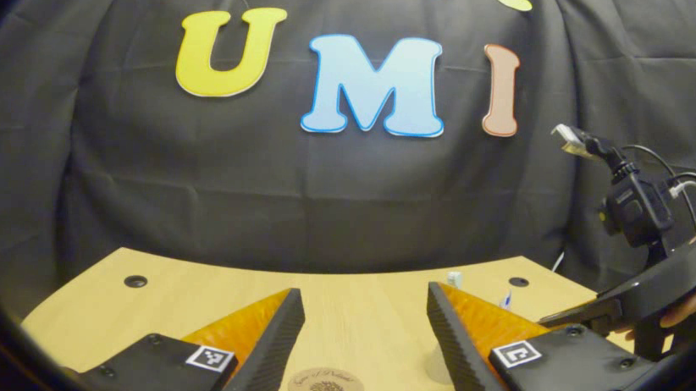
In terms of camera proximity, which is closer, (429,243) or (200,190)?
(200,190)

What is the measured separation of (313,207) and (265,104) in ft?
1.15

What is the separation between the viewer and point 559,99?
74.5 cm

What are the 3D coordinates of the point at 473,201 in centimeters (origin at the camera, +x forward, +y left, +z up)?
(79.9, -39.9, -2.8)

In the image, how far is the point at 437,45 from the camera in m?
0.70

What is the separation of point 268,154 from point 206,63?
37.7 cm

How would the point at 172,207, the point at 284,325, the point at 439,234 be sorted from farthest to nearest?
the point at 439,234 > the point at 172,207 > the point at 284,325

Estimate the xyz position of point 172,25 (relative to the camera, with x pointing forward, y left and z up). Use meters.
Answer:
(0.580, 0.604, 0.608)

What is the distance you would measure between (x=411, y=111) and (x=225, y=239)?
683 millimetres

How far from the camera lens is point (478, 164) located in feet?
2.56

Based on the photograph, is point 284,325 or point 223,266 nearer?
point 284,325

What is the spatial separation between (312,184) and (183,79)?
0.53m

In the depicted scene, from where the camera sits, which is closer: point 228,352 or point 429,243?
point 228,352

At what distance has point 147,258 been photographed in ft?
1.92

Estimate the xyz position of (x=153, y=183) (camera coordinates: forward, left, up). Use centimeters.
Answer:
(65.9, 58.3, 2.2)

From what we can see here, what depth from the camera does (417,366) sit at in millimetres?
340

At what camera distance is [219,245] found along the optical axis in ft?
2.35

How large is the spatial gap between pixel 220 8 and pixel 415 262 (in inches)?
44.29

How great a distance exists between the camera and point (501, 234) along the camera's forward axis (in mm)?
838

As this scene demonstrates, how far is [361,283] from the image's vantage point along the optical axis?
63.3cm

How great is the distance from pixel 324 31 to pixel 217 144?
490mm

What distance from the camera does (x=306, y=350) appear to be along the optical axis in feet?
1.24

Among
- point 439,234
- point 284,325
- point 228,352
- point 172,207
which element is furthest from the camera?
point 439,234
